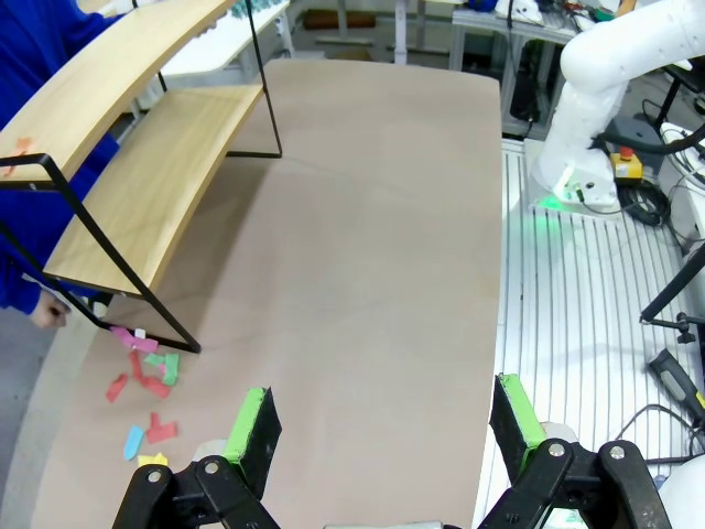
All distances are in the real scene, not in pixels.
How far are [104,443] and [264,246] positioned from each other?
0.39m

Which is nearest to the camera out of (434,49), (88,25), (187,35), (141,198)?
(187,35)

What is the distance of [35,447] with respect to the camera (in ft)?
3.94

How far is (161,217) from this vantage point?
45.1 centimetres

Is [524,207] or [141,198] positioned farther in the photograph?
[524,207]

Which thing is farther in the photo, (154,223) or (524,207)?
(524,207)

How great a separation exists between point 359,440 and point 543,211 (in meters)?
0.66

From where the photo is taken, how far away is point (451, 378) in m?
0.49

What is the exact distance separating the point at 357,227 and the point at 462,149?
28.0cm

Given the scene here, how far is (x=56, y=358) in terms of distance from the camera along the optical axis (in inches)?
55.90

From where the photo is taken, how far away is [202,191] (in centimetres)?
47.8

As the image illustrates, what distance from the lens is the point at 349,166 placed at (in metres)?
0.71

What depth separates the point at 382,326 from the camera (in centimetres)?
53.8

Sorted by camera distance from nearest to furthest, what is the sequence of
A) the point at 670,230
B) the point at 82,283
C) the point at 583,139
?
the point at 82,283
the point at 583,139
the point at 670,230

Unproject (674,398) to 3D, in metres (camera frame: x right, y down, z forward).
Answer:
(0.609, 0.244, 0.561)

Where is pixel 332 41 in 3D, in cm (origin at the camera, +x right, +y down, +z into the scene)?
(-22.9, -217.8, 336.5)

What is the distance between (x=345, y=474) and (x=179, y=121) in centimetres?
56.5

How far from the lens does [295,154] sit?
2.423 ft

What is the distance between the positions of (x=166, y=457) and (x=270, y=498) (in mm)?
150

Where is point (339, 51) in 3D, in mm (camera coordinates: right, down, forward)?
(-146, -1946, 3180)

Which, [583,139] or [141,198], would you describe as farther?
[583,139]

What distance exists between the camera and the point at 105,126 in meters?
0.28

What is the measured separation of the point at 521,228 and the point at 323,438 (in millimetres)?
605
